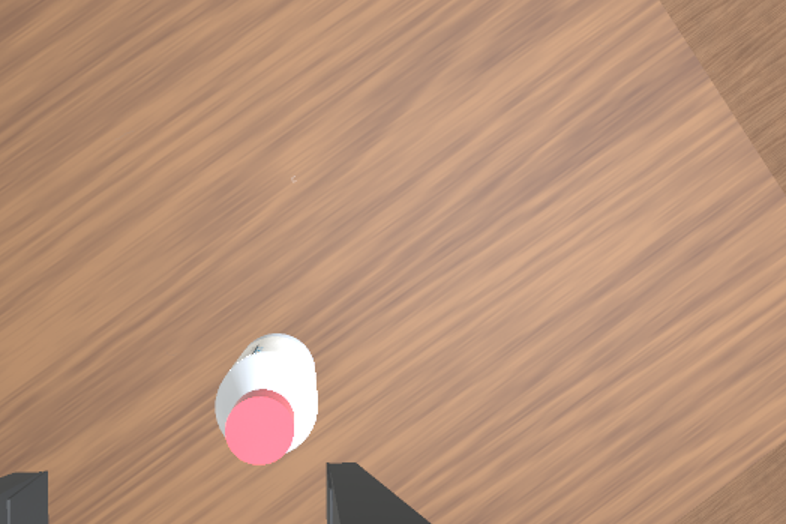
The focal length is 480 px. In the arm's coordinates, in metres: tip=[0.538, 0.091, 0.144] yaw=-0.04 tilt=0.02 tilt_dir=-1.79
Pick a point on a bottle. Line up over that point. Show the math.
Bottle: pixel (267, 400)
Going straight down, the gripper lands at: (232, 411)
Gap right in the picture: about 0.016 m
Gap up in the picture: about 0.005 m
Picture right, in the arm's axes = (cos(yaw), sin(yaw)) = (cos(-0.04), sin(-0.04)) = (0.999, -0.040)
Picture up, in the arm's axes = (-sin(yaw), cos(yaw)) = (0.040, 0.999)
Move = gap right * picture right + gap up * picture up = 0.016 * (0.999, -0.040) + 0.005 * (0.040, 0.999) = (0.016, 0.004) m
New position = tip + move = (0.538, 0.091) + (0.016, 0.004) = (0.554, 0.095) m
Distance to move = sqrt(0.016^2 + 0.004^2) = 0.016 m
Already lined up (within 0.02 m)? 0.016 < 0.02, so yes
